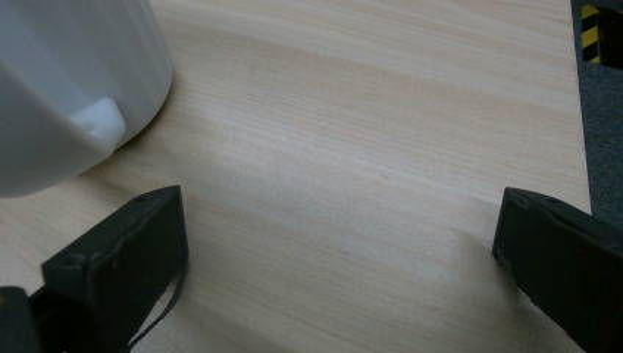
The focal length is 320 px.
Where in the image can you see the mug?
[66,88]

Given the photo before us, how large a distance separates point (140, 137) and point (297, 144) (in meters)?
0.06

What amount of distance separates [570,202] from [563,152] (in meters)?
0.02

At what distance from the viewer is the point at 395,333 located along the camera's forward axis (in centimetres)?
8.8

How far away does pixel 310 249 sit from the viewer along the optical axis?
0.10 metres

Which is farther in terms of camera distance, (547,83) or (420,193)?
(547,83)

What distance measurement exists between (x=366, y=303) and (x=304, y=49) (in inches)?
4.35

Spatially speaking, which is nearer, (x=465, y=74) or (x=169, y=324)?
(x=169, y=324)

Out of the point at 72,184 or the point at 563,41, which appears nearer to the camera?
the point at 72,184

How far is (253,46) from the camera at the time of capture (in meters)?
0.15

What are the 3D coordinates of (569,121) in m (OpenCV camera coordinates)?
(0.101, -0.021, 0.124)

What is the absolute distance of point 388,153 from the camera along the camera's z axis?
117mm

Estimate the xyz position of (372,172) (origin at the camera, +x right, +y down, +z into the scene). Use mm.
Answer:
(22, -1, 113)

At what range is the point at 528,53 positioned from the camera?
0.471 feet

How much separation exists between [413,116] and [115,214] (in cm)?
10.5

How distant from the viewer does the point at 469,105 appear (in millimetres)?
129

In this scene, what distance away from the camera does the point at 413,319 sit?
90 mm

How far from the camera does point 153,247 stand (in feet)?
0.22
